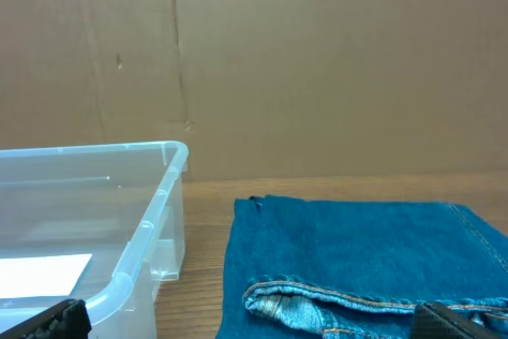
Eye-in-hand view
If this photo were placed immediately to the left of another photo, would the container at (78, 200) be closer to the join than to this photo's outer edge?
No.
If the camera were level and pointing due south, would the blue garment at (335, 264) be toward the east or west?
West.
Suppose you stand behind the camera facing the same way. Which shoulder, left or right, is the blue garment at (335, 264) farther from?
Left.
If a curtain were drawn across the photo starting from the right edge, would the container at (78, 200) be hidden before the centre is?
No.
